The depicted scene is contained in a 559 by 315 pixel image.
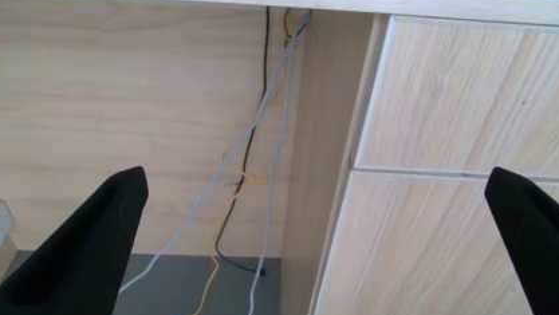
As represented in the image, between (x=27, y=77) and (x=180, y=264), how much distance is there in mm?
626

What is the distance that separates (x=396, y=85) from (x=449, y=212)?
0.153m

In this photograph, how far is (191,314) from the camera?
1.169 meters

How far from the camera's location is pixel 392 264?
1.566 feet

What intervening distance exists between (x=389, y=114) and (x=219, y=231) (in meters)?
0.934

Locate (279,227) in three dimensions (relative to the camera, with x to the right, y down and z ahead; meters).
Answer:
(0.001, 0.192, 1.195)

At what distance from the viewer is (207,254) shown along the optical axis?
129.1 centimetres

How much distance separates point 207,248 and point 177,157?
35.1cm

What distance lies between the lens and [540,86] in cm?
33.0

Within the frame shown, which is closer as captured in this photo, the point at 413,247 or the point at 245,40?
the point at 413,247

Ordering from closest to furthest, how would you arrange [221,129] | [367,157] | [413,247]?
[367,157]
[413,247]
[221,129]

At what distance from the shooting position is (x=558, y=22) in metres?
0.299

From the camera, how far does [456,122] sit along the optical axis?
1.167 feet

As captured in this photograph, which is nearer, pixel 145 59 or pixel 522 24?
pixel 522 24

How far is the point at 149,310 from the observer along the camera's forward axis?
1.174 m

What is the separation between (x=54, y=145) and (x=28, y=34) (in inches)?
10.70

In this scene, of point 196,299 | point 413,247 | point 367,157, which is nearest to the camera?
point 367,157

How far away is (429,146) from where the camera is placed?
37.2cm

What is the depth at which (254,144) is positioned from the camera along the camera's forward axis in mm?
1009

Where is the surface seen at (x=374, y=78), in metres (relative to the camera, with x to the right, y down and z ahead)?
(0.071, -0.057, 0.337)

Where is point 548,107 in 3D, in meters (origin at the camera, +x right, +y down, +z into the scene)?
(0.205, -0.037, 0.341)

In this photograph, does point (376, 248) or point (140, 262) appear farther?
point (140, 262)

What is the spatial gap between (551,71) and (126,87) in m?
0.793
